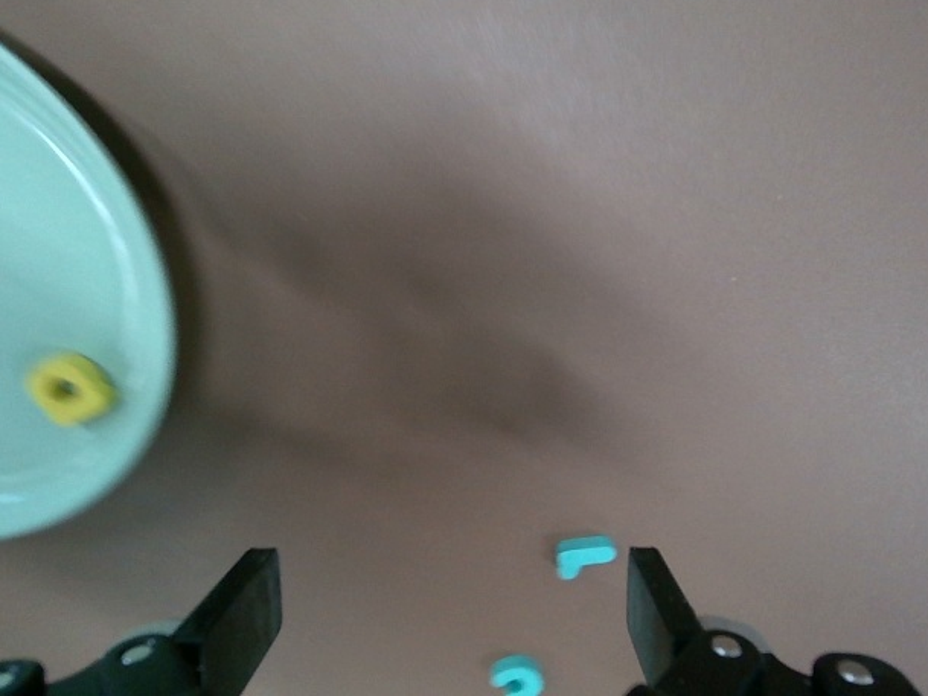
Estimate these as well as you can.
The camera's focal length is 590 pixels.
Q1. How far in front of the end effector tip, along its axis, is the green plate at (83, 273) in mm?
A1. 55

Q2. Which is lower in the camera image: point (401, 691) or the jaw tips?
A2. point (401, 691)

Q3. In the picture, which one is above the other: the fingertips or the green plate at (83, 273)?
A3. the green plate at (83, 273)

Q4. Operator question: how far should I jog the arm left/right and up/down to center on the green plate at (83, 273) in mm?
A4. 138 to the left and 81 up

